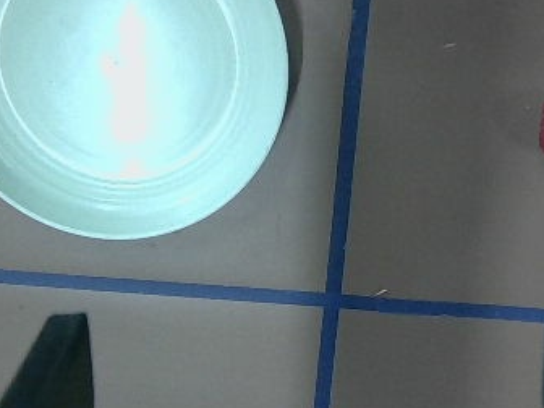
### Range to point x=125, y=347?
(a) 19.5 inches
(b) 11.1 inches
(a)

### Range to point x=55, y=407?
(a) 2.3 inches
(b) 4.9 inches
(b)

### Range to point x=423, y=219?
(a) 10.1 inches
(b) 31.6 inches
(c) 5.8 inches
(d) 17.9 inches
(d)

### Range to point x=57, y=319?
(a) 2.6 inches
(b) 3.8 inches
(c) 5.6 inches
(c)

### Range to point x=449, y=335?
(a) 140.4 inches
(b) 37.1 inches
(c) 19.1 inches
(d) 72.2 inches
(c)

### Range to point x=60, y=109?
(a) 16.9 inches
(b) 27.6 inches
(a)

